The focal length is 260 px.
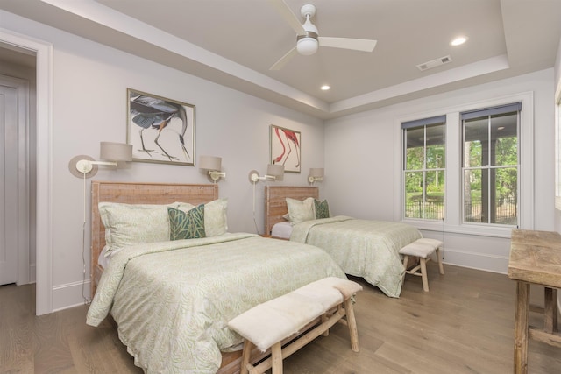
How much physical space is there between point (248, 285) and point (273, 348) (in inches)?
14.8

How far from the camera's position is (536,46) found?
2.71 metres

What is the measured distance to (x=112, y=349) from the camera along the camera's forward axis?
1846 mm

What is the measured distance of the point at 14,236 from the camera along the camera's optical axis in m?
3.07

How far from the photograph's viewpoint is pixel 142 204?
280cm

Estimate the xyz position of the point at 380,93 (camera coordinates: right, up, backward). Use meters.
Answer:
(1.67, 1.56, -4.33)

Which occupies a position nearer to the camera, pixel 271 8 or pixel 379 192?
pixel 271 8

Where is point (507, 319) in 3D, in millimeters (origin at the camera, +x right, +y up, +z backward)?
(2014, -1172, -2305)

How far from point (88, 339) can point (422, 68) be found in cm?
467

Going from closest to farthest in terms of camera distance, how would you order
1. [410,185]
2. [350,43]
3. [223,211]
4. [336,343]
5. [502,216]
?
[336,343] < [350,43] < [223,211] < [502,216] < [410,185]

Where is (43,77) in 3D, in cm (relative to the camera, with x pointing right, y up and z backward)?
(-213, 99, -234)

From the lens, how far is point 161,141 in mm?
3105

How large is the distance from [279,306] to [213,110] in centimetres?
292

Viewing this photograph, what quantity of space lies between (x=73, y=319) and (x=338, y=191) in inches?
173

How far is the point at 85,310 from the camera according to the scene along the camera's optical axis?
8.07 ft

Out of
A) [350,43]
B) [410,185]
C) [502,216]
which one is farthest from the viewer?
[410,185]

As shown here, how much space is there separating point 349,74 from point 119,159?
3.13m

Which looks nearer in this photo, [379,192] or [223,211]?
[223,211]

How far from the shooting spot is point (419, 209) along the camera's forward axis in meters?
4.39

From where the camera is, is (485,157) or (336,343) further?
(485,157)

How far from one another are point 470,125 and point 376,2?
2.66 metres

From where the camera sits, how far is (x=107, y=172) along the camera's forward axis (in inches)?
107

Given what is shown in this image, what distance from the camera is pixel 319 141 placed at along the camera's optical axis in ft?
17.8
